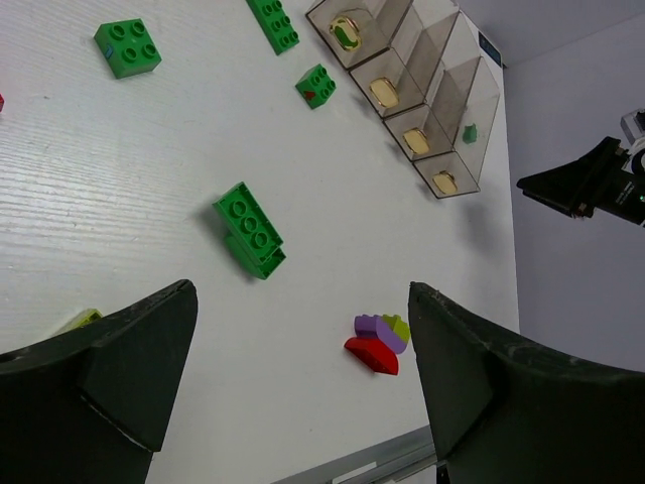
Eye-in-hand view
right or left: where does the green lego located at (128,49) have to go to get to the small green brick located at (316,86)?
Answer:
right
Quick one: is the small green brick located at (316,86) closer to the lens than the green lego located at (128,49), or farther?
Answer:
farther
